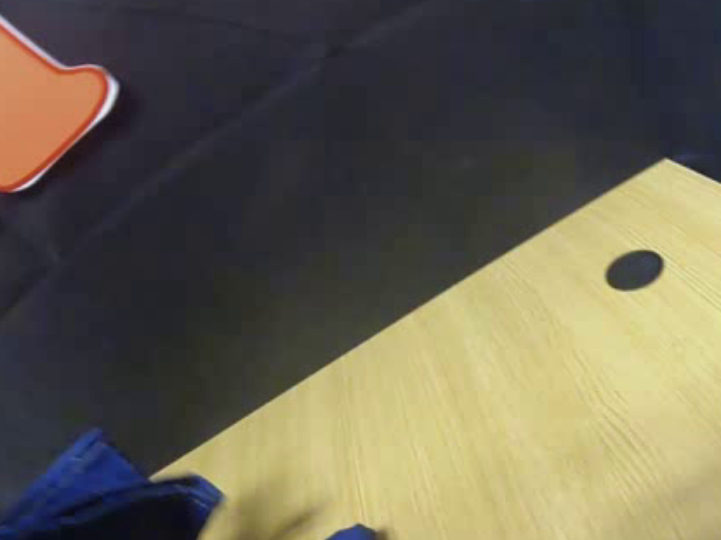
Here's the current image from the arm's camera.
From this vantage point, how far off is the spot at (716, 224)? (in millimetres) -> 419
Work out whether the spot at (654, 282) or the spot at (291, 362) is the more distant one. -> spot at (291, 362)
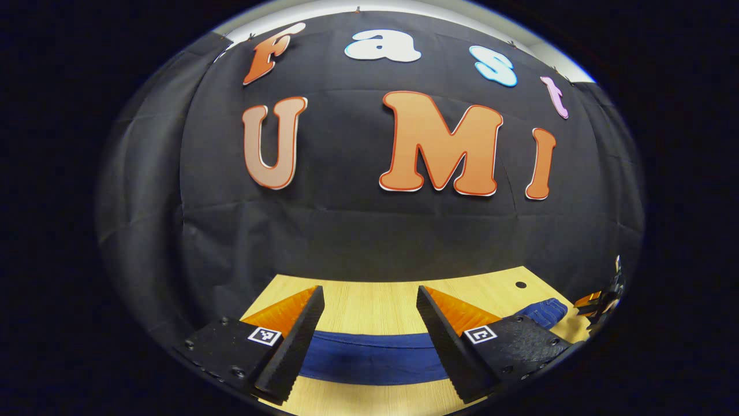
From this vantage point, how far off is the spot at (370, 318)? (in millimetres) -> 468
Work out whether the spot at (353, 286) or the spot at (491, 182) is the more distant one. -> spot at (353, 286)
